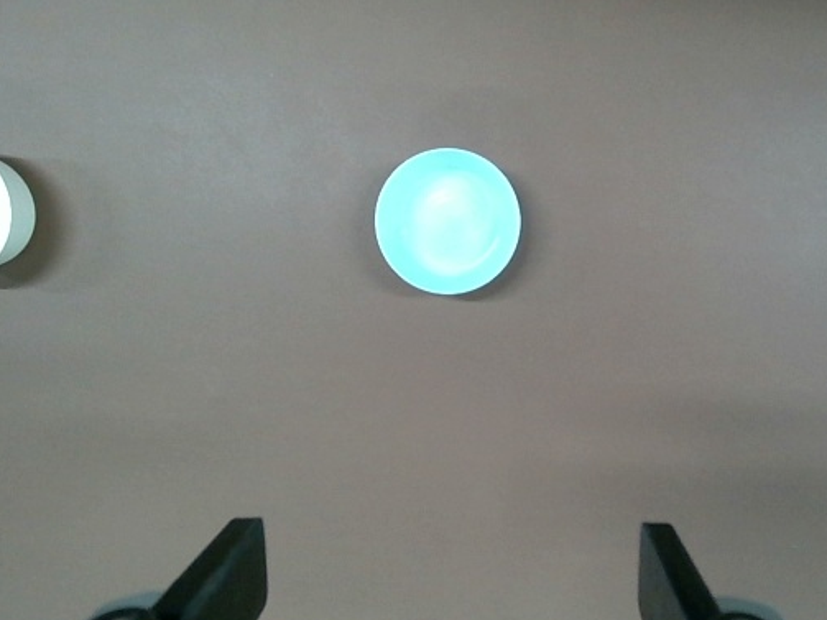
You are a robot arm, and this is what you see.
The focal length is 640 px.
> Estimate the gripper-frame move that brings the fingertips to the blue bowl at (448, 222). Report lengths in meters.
0.031 m left; 0.085 m up; 0.407 m forward
